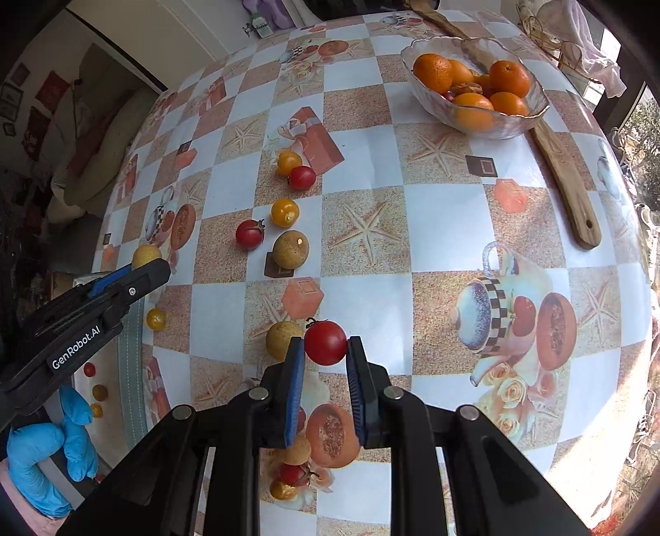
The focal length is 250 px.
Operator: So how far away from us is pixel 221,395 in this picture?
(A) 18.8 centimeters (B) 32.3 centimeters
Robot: A
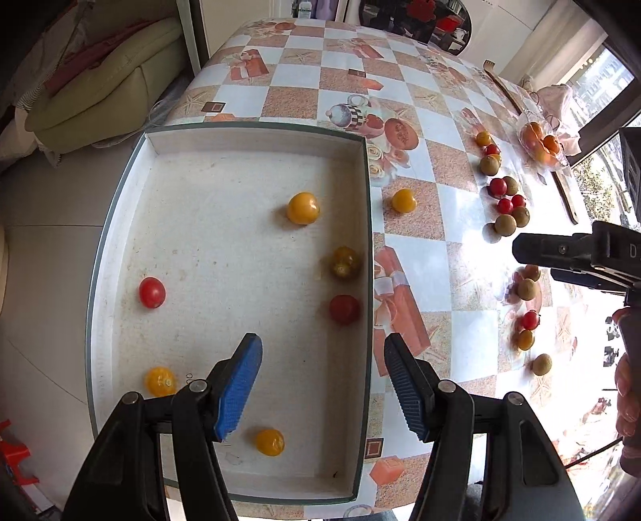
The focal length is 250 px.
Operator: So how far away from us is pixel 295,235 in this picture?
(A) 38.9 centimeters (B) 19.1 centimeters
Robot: B
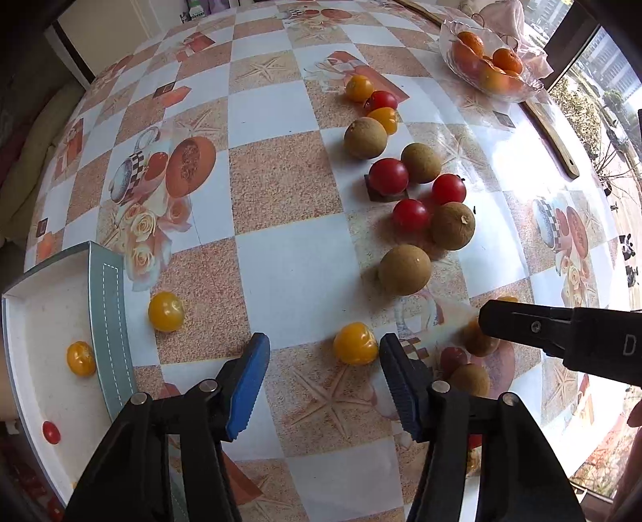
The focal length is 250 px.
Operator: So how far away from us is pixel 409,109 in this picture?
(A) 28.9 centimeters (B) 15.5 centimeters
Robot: B
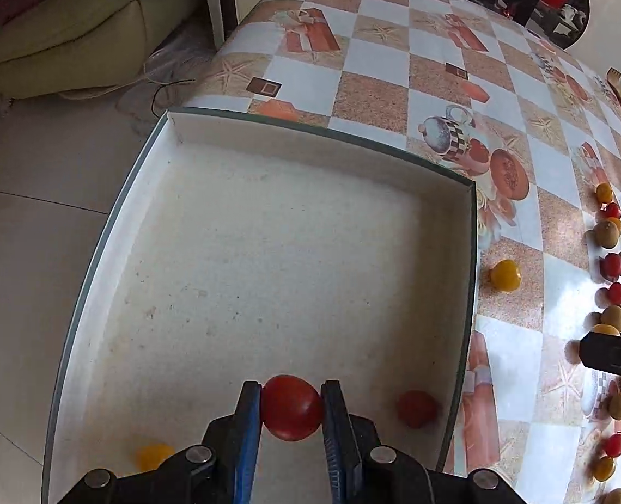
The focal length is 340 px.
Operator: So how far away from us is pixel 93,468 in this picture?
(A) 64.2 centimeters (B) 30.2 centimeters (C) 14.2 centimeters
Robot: C
